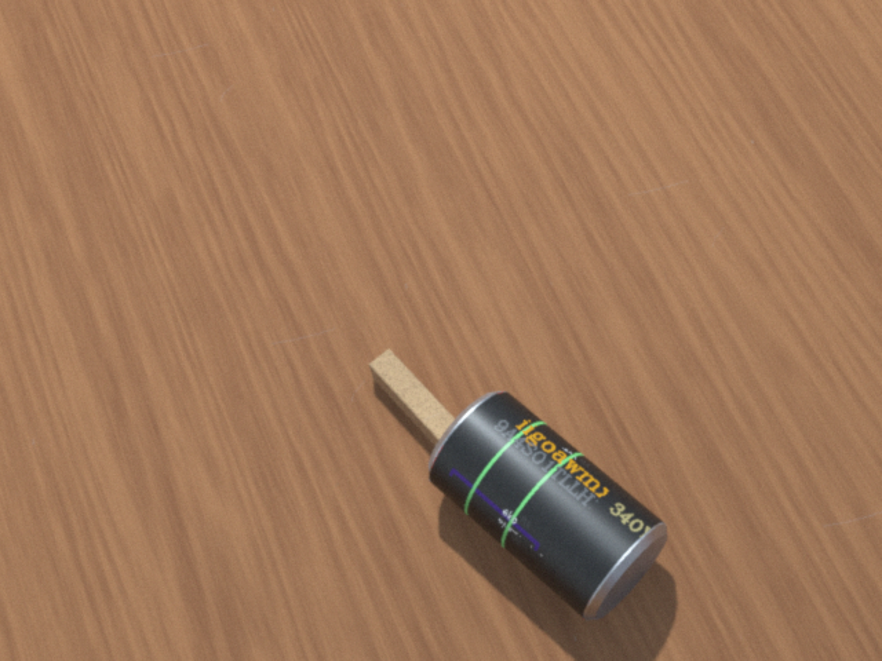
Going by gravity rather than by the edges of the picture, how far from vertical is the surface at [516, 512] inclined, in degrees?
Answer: about 51°
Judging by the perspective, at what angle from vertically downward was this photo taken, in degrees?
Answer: about 27°
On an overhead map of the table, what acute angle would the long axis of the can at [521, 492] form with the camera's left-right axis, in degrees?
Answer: about 44°
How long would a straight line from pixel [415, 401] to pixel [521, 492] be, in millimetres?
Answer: about 104 millimetres
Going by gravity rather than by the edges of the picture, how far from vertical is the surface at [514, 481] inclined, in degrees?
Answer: about 73°
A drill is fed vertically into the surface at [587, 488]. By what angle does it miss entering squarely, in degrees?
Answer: about 25°
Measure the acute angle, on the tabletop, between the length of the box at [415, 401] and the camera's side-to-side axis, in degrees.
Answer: about 50°
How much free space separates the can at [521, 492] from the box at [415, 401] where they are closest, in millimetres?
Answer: about 5 millimetres
